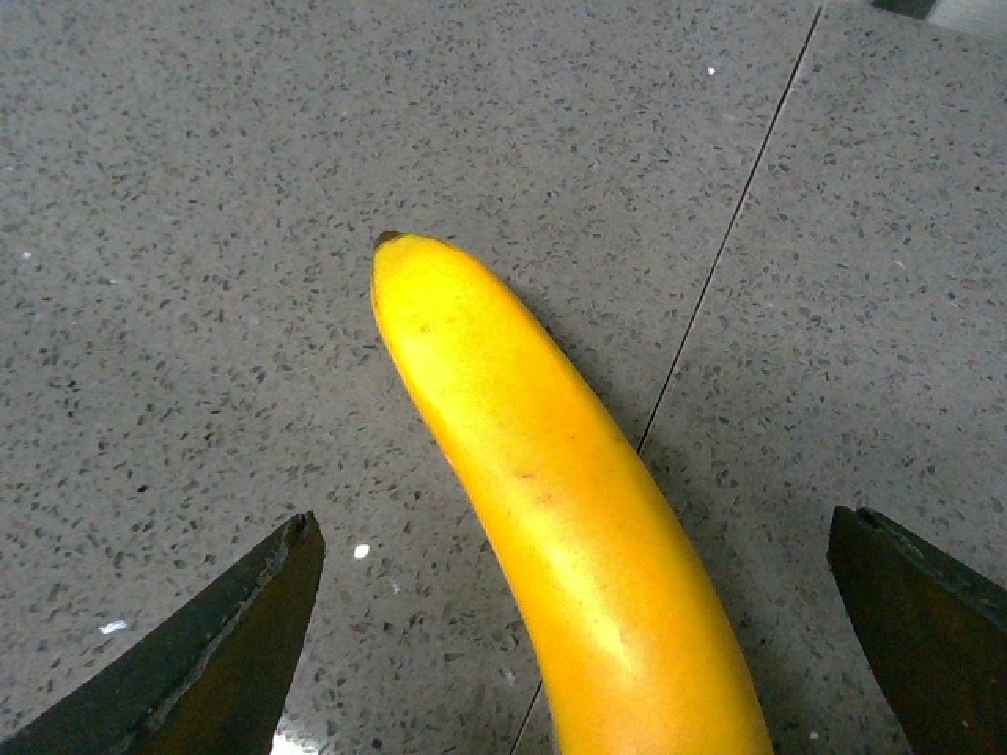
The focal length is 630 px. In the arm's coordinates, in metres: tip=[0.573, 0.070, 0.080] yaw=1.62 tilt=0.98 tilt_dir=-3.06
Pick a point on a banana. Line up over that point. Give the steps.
Banana: at (641, 661)
Spot straight below the gripper: (550, 544)
Gap right in the image ~ 0.015 m
Gap up in the image ~ -0.019 m
Image right, in the arm's axes = (cos(yaw), sin(yaw)) = (cos(1.62), sin(1.62)) = (-0.049, 0.999)
Image up, in the arm's axes = (-sin(yaw), cos(yaw)) = (-0.999, -0.049)
Move = gap right * image right + gap up * image up = 0.015 * (-0.049, 0.999) + (-0.019) * (-0.999, -0.049) = (0.018, 0.016) m
Target = tip + move = (0.573, 0.070) + (0.018, 0.016) = (0.591, 0.086) m
Length of the move = sqrt(0.018**2 + 0.016**2) = 0.024 m
Lined up already (within 0.02 m)? 0.024 >= 0.02, so no
